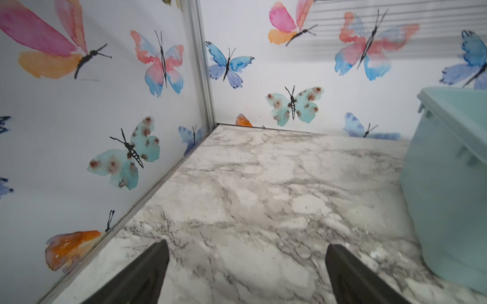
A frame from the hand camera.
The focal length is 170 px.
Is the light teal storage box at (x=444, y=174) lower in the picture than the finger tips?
no
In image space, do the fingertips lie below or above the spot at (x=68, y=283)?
above
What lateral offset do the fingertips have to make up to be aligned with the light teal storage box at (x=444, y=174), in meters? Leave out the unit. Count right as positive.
0.205
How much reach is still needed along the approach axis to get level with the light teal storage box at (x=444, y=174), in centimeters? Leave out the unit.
8.6
